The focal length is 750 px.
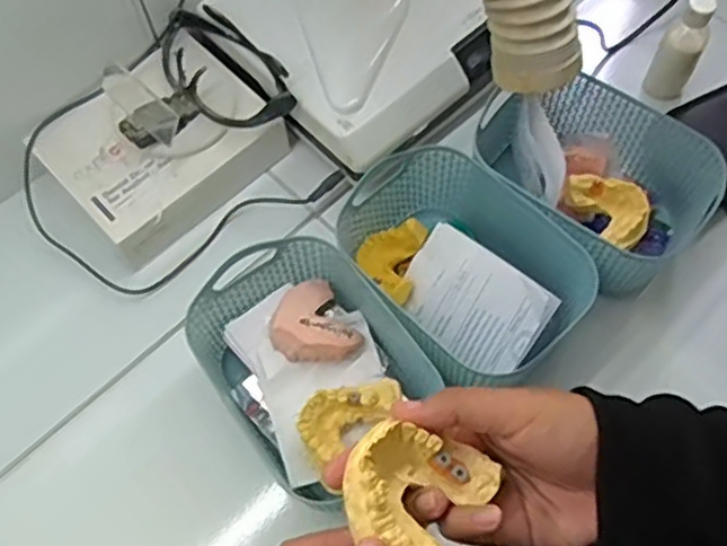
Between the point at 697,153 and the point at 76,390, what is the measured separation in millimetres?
506

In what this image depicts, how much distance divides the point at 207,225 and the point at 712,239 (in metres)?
0.399

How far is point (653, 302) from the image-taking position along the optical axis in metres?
0.569

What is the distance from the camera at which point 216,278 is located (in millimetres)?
497

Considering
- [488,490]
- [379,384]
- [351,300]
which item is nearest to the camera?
[488,490]

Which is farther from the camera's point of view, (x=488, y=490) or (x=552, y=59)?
(x=552, y=59)

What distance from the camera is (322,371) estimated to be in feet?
1.677

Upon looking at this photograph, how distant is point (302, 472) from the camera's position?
483 mm

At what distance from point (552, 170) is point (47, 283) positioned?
1.318 ft

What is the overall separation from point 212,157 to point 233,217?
5.2cm

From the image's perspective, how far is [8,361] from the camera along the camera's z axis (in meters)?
0.587

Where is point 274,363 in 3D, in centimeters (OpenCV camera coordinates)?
(-6.1, 6.2, 51.3)

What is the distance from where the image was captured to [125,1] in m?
0.581

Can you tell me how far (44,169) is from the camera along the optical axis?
57.7 centimetres

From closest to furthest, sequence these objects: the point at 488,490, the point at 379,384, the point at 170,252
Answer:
the point at 488,490 → the point at 379,384 → the point at 170,252

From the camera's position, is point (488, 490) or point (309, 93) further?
point (309, 93)

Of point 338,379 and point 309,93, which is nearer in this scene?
point 338,379

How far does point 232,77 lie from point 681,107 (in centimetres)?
37.3

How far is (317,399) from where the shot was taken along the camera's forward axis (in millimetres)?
478

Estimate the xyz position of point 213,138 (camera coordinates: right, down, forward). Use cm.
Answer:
(-11.5, -10.3, 57.6)

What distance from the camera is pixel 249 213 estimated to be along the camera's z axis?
0.601 metres

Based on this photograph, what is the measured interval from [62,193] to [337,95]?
0.733ft

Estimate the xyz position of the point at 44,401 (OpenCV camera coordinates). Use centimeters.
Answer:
(-25.0, 10.0, 59.0)
